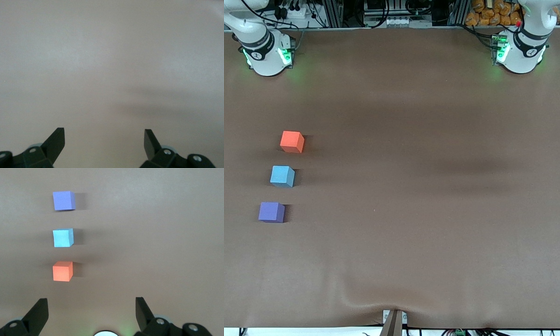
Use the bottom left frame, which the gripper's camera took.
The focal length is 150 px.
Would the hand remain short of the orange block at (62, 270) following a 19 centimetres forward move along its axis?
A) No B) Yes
B)
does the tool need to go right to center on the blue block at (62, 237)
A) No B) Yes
A)
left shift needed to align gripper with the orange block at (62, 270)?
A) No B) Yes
B)
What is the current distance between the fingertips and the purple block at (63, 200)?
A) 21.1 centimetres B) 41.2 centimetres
B)
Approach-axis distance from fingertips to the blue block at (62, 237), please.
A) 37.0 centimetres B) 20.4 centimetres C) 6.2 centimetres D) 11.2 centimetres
A)
